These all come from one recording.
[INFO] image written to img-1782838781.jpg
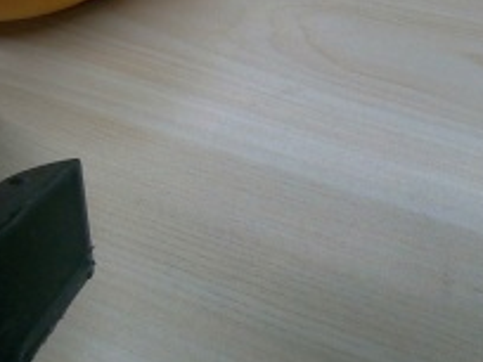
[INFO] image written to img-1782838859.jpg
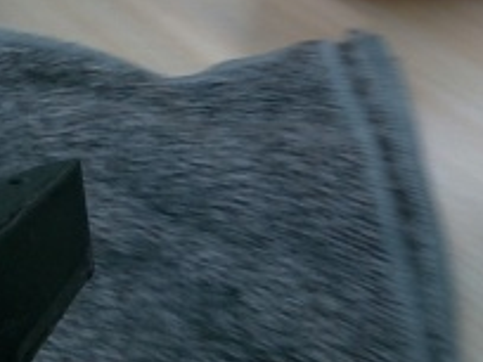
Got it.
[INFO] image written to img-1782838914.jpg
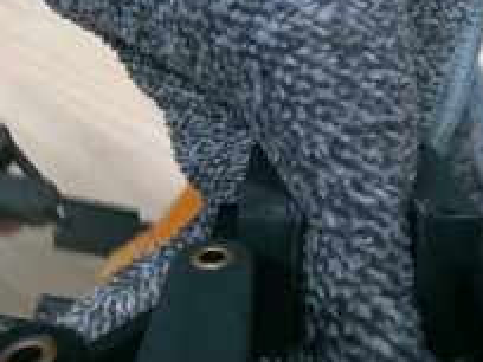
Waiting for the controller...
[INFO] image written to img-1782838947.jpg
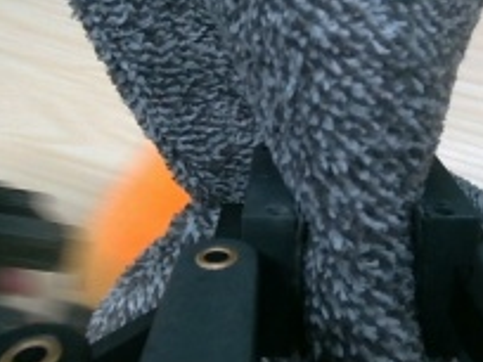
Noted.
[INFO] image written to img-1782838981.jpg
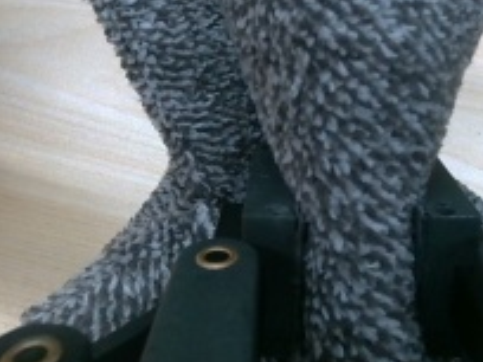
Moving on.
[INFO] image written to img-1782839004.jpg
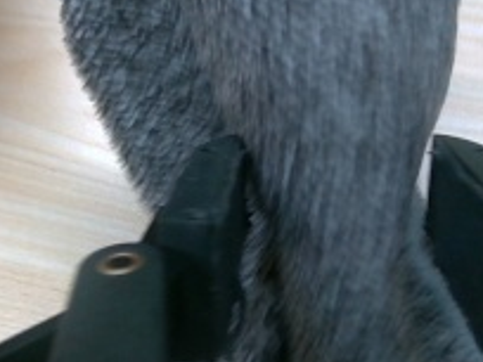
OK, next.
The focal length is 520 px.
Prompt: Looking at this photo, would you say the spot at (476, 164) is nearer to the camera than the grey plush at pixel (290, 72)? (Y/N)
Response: Y

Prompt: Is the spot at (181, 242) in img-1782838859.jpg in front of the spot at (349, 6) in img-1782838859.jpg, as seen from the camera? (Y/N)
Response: Y

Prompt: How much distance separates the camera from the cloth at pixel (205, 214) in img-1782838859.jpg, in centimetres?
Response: Around 15.9 centimeters.

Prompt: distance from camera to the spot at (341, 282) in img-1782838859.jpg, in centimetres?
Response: About 14.5 centimeters from the camera.

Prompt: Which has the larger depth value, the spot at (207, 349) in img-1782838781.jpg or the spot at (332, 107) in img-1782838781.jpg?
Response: It's the spot at (332, 107) in img-1782838781.jpg.

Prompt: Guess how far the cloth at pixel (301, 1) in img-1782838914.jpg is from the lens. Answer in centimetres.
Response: Around 7.9 centimeters.

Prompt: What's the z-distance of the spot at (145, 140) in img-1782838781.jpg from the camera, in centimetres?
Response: Approximately 19.9 centimeters.

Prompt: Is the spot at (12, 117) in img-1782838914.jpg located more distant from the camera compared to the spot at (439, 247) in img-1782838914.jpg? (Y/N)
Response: Y

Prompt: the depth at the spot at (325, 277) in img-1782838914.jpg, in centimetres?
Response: 7.8 centimeters or so.

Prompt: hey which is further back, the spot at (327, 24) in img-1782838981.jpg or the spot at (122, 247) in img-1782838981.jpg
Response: It would be the spot at (122, 247) in img-1782838981.jpg.

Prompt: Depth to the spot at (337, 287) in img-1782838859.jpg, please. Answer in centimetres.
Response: I'd say 14.5 centimeters.

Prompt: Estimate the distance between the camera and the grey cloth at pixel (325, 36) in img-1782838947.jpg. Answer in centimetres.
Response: 6.9 centimeters.

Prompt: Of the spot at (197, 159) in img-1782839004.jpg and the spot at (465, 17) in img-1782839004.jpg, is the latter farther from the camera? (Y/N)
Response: Y

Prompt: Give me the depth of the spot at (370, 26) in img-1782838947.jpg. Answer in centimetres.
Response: 6.7 centimeters.

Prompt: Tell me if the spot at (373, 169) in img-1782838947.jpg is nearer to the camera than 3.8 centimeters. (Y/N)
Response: N

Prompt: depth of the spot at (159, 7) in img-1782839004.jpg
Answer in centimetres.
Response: Close to 11.5 centimeters.

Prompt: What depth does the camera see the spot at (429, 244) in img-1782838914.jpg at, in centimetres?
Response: Its depth is about 7.1 centimeters.

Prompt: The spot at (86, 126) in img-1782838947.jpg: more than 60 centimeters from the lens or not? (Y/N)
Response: N

